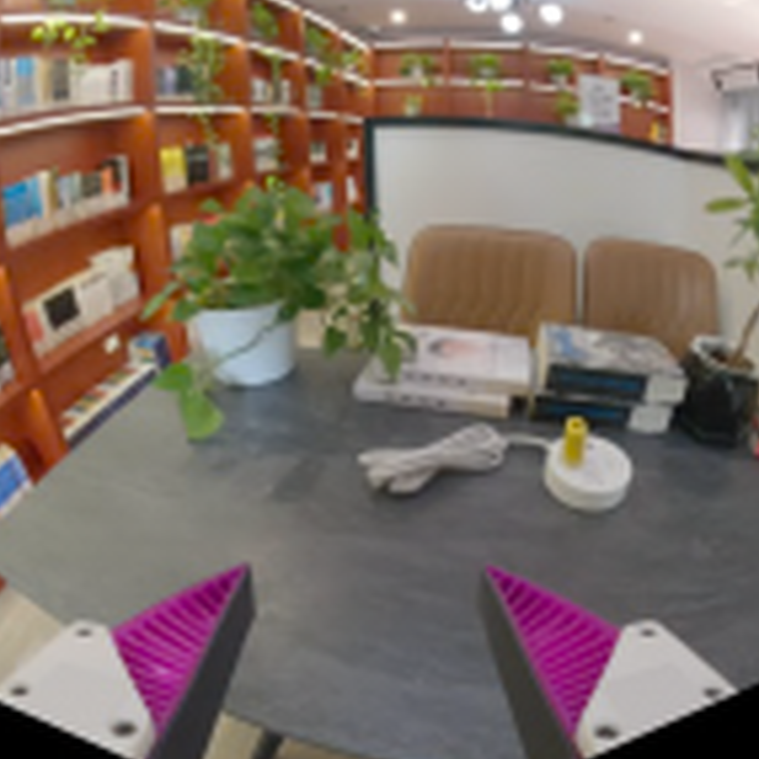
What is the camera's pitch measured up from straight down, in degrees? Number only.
61
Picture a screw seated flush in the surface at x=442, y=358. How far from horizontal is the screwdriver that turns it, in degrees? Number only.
89
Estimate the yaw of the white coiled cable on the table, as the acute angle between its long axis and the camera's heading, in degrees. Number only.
70
